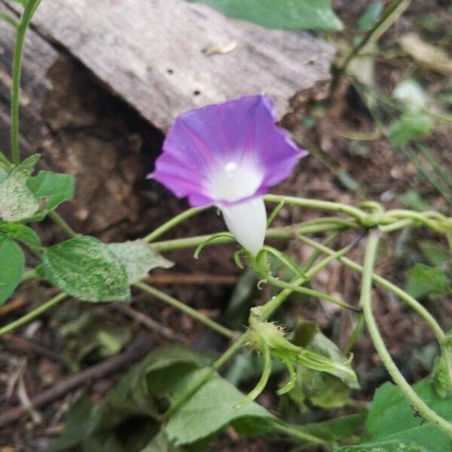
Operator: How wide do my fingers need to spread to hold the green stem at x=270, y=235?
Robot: 0.003 m
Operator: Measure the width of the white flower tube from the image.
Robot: 0.015 m
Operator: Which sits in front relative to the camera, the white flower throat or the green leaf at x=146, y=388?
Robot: the white flower throat
